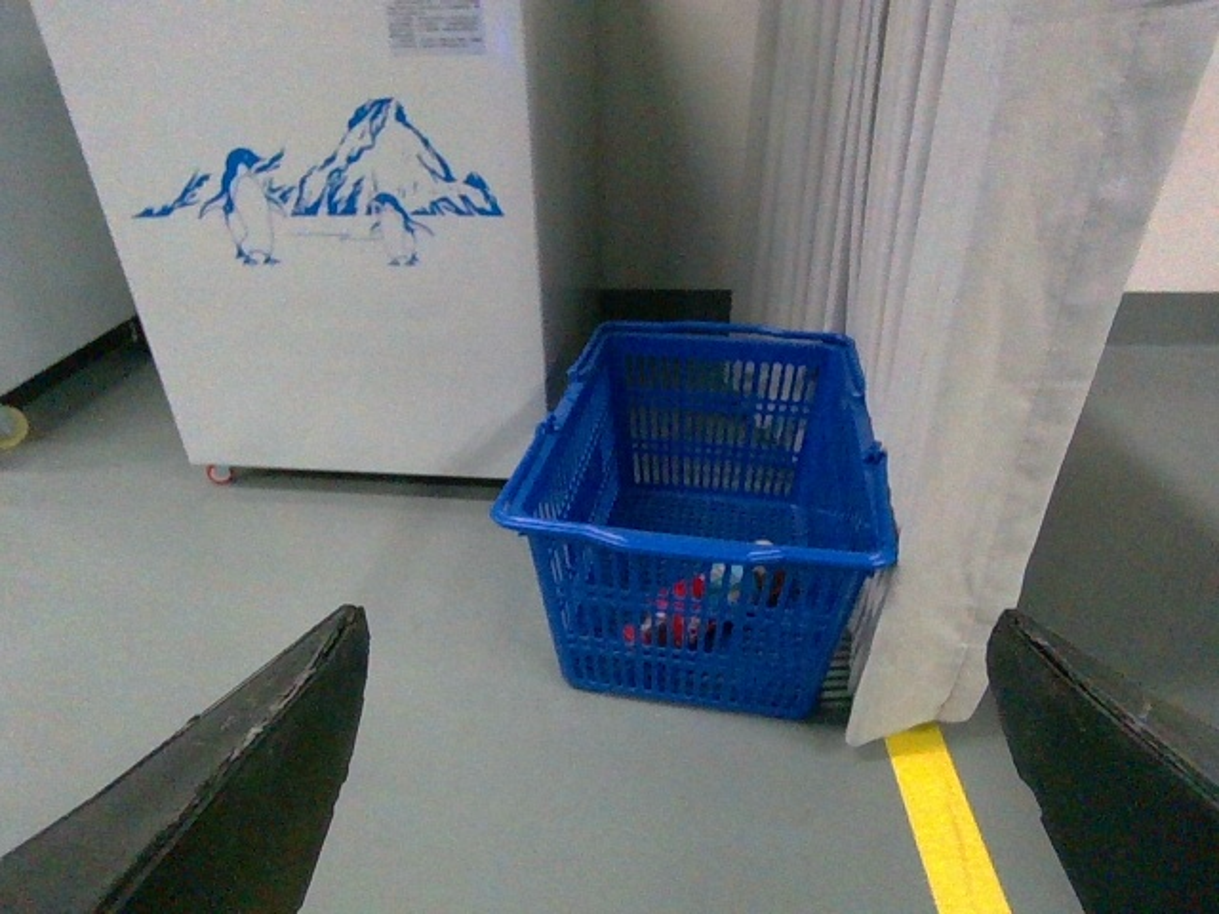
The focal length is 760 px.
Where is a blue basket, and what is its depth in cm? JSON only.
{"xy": [696, 442], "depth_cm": 96.0}
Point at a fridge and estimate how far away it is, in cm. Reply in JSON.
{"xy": [345, 189], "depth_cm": 77.3}
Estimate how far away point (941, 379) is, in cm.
49.3
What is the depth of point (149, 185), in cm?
79.1
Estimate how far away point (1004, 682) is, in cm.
9.7
